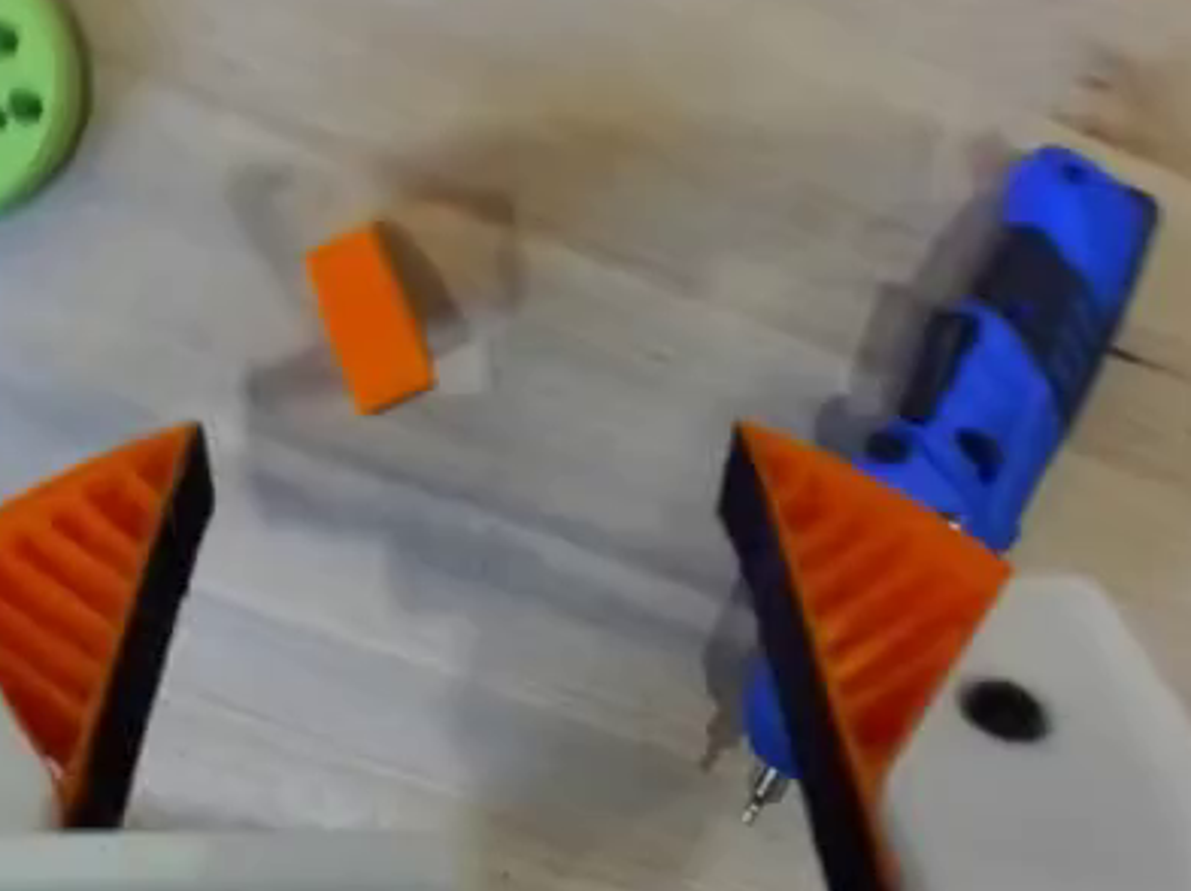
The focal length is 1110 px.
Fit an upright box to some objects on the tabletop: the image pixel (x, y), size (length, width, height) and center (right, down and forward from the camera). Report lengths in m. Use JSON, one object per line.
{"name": "orange rectangular block", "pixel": [368, 319], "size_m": [0.038, 0.022, 0.091], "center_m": [-0.061, -0.038, 0.292]}

